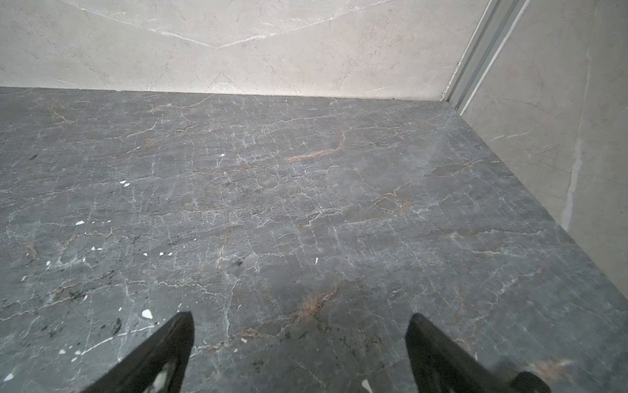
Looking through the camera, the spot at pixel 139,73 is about 39.3 cm away.
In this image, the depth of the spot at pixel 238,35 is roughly 35.3 cm.
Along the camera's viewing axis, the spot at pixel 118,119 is 32.6 cm out.
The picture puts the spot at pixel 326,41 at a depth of 35.7 cm.
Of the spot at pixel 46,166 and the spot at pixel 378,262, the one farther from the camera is the spot at pixel 46,166.
